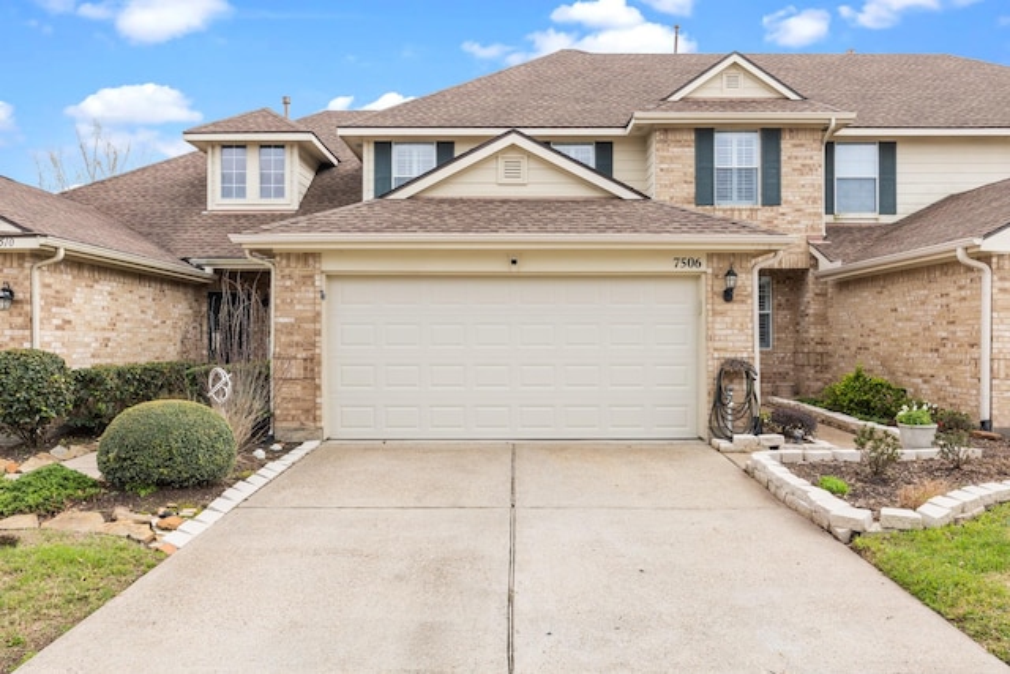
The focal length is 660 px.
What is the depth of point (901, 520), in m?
5.469
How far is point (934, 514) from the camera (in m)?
5.564
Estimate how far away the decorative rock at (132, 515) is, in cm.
577.0
